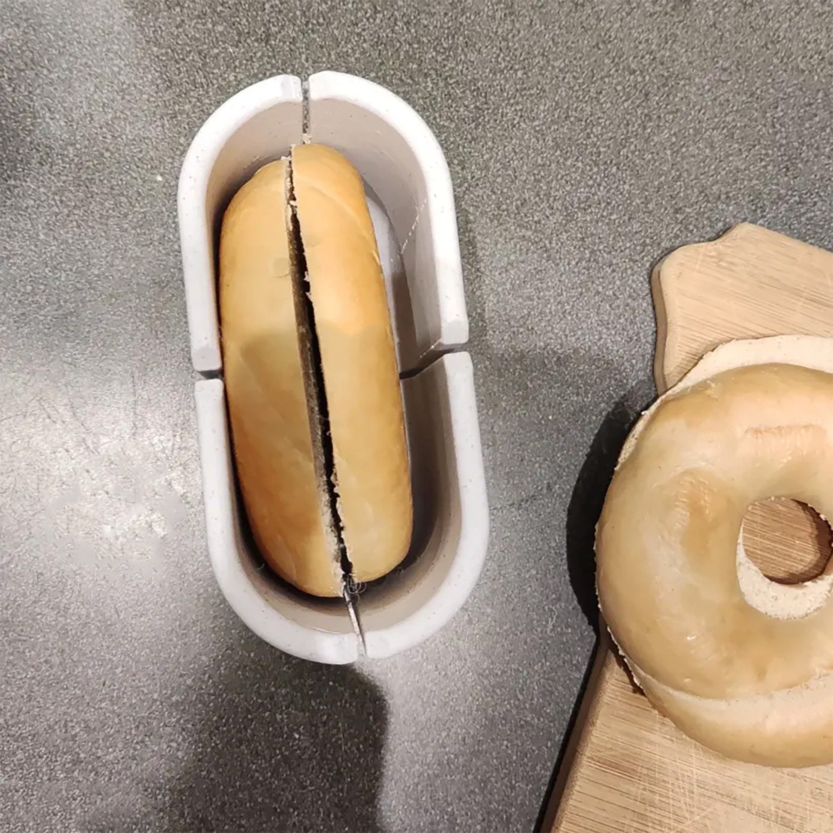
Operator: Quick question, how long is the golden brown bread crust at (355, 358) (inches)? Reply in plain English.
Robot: It's about 4.1 inches long.
